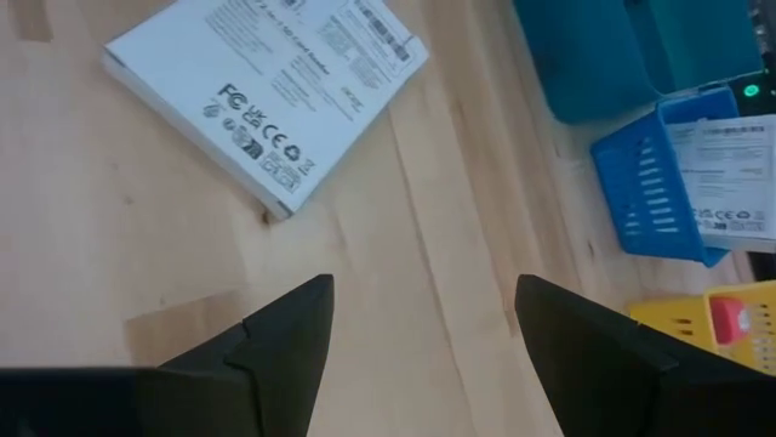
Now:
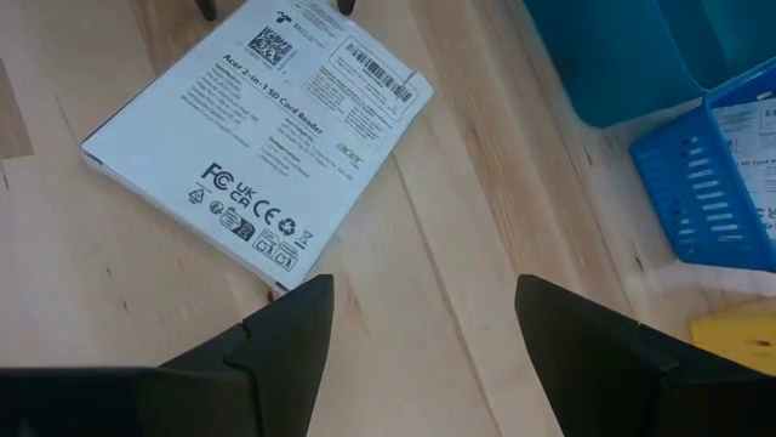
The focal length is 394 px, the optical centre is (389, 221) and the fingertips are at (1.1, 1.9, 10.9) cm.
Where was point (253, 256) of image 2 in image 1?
[259, 174]
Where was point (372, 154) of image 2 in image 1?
[372, 102]
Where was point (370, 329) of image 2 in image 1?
[352, 263]
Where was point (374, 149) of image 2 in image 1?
[373, 98]
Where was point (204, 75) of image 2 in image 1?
[225, 3]
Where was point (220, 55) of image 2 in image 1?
out of view
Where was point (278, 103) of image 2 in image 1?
[291, 40]
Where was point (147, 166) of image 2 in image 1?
[167, 74]
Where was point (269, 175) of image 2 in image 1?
[279, 103]
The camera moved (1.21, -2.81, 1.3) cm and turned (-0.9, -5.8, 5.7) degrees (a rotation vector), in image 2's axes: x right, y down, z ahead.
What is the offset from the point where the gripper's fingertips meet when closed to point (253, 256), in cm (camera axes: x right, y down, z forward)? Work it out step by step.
Same point in image 1: (259, 174)
Lens distortion: small
With the camera's turn undone = (259, 174) rotated by (0.9, 5.8, -5.7) degrees = (298, 180)
Parallax in y = 180 − 256 = -76 px
Pixels from centre = 180 − 221 = -41 px
Depth = (focal length × move down − pixels from centre × move ahead) ÷ parallax = (394 × (-2.81) − (-41) × 1.3) ÷ (-76) = (-1107.14 − (-53.3)) ÷ (-76) = -1053.84 ÷ (-76) = 13.9 cm
Right of the camera = (x − centre x) × depth ÷ focal length = (253 − 389) × 13.9 ÷ 394 = -4.8 cm
Down from the camera = (y − centre y) × depth ÷ focal length = (256 − 221) × 13.9 ÷ 394 = 1.2 cm
Offset = (right, down, depth) − fingertips = (-4.8, 1.2, 13.9) − (1.1, 1.9, 10.9) = (-5.9, -0.7, 3.0) cm
Between the fingers? no
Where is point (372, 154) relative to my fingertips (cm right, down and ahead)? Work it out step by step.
Same point in image 1: (372, 102)
Lens distortion: small
With the camera's turn undone = (372, 102) rotated by (0.9, 5.8, -5.7) degrees = (400, 96)
Parallax in y = 96 − 154 = -58 px
Pixels from centre = 96 − 221 = -125 px
Depth = (focal length × move down − pixels from centre × move ahead) ÷ parallax = (394 × (-2.81) − (-125) × 1.3) ÷ (-58) = (-1107.14 − (-162.5)) ÷ (-58) = -944.64 ÷ (-58) = 16.3 cm
Right of the camera = (x − centre x) × depth ÷ focal length = (372 − 389) × 16.3 ÷ 394 = -0.7 cm
Down from the camera = (y − centre y) × depth ÷ focal length = (154 − 221) × 16.3 ÷ 394 = -2.8 cm
Offset = (right, down, depth) − fingertips = (-0.7, -2.8, 16.3) − (1.1, 1.9, 10.9) = (-1.8, -4.7, 5.4) cm
Between the fingers? no
